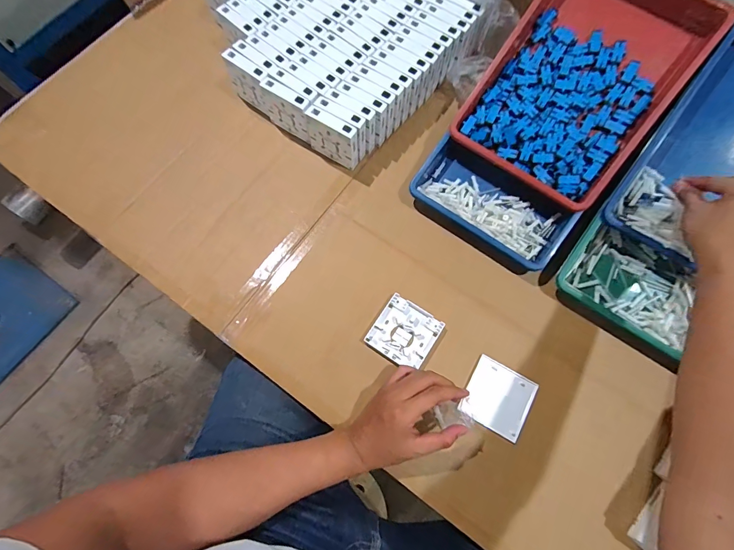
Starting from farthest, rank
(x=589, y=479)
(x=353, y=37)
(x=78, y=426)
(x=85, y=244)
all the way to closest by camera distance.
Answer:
(x=85, y=244) > (x=78, y=426) > (x=353, y=37) > (x=589, y=479)

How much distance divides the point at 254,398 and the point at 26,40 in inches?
53.17

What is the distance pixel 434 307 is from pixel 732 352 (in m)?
0.34

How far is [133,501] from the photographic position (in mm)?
313

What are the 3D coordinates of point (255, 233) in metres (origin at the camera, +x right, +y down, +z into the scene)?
(-0.181, -0.067, 0.601)

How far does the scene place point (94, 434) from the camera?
116.2 cm

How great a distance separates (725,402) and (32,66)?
1734 millimetres

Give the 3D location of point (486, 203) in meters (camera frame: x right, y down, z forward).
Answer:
(0.189, -0.114, 0.589)

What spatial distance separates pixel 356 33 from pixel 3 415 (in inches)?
60.08

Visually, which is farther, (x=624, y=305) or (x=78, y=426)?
(x=78, y=426)

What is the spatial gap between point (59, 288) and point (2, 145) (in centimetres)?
84.4

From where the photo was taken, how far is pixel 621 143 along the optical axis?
541 millimetres

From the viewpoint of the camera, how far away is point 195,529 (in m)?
0.33

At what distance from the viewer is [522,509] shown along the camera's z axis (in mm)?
472

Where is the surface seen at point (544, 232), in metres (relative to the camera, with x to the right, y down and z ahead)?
(0.274, -0.066, 0.573)

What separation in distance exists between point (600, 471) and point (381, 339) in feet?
1.09

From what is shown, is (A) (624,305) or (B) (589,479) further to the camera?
(A) (624,305)

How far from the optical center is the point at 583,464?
0.49m

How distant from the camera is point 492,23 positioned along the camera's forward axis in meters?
0.63

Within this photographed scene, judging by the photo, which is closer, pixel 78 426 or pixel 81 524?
pixel 81 524

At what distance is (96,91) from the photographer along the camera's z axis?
0.73 metres

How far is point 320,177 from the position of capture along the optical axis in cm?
62.9

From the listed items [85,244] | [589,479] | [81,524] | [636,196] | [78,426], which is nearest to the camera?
[81,524]
